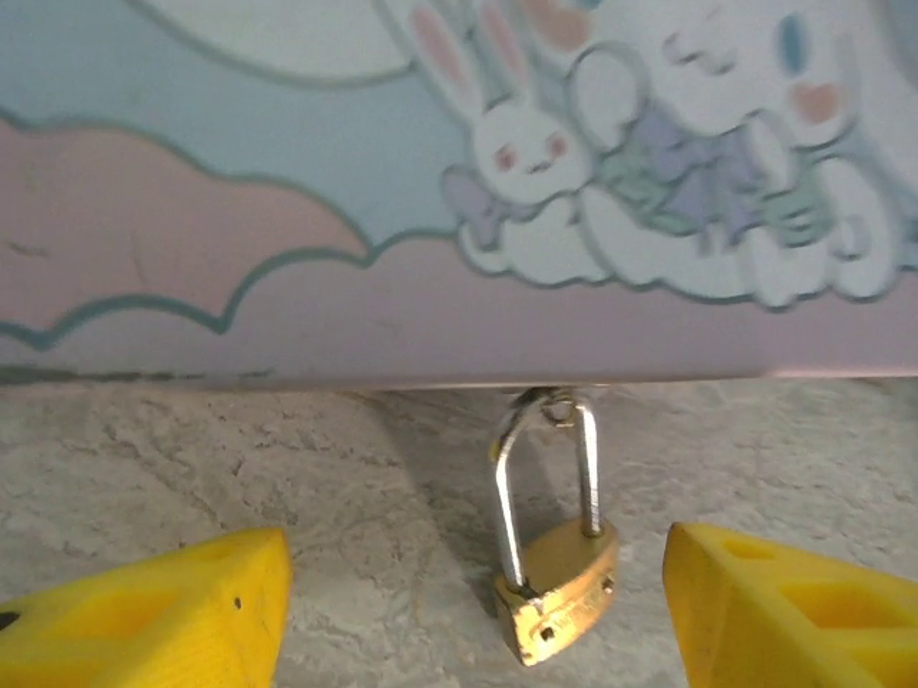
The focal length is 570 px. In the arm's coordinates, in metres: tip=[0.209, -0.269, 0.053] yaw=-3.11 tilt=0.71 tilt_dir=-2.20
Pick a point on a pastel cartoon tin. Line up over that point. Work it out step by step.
Pastel cartoon tin: at (287, 230)
Spot straight below the gripper: (397, 516)
Gap right in the picture ~ -0.037 m
Gap up in the picture ~ 0.040 m
Picture right, in the arm's axes = (cos(yaw), sin(yaw)) = (cos(-3.11), sin(-3.11)) = (-1.000, -0.032)
Picture up, in the arm's axes = (-sin(yaw), cos(yaw)) = (0.032, -1.000)
Move = gap right * picture right + gap up * picture up = -0.037 * (-1.000, -0.032) + 0.040 * (0.032, -1.000) = (0.038, -0.039) m
New position = tip + move = (0.209, -0.269) + (0.038, -0.039) = (0.247, -0.308) m
Distance to move = sqrt(0.038**2 + (-0.039)**2) = 0.054 m
Already lined up (within 0.02 m)? 0.054 >= 0.02, so no
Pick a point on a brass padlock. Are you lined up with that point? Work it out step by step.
Brass padlock: at (558, 596)
Spot straight below the gripper: (397, 516)
Gap right in the picture ~ 0.029 m
Gap up in the picture ~ -0.015 m
Picture right, in the arm's axes = (cos(yaw), sin(yaw)) = (cos(-3.11), sin(-3.11)) = (-1.000, -0.032)
Picture up, in the arm's axes = (-sin(yaw), cos(yaw)) = (0.032, -1.000)
Move = gap right * picture right + gap up * picture up = 0.029 * (-1.000, -0.032) + (-0.015) * (0.032, -1.000) = (-0.029, 0.014) m
New position = tip + move = (0.209, -0.269) + (-0.029, 0.014) = (0.180, -0.255) m
Distance to move = sqrt((-0.029)**2 + 0.014**2) = 0.032 m
Lined up (within 0.02 m)? 0.032 >= 0.02, so no
